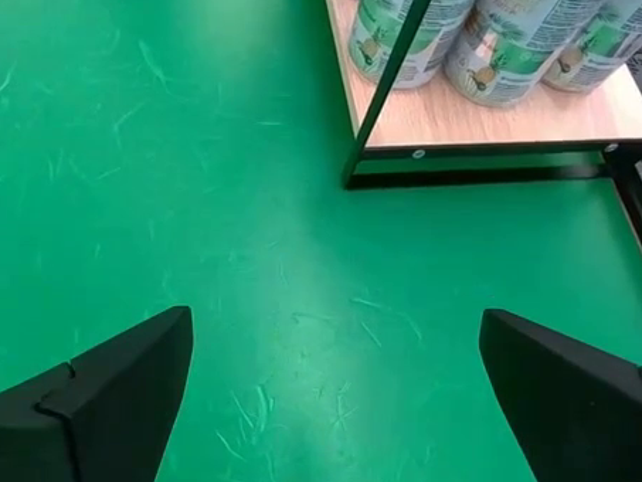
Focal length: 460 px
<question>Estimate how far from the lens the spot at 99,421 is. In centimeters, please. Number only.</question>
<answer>6.4</answer>
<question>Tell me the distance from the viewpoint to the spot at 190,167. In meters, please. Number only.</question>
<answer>0.287</answer>
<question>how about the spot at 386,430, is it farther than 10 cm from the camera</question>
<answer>Yes</answer>
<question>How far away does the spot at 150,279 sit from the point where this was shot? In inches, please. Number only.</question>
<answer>10.0</answer>
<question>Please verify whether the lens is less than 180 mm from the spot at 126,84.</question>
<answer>No</answer>
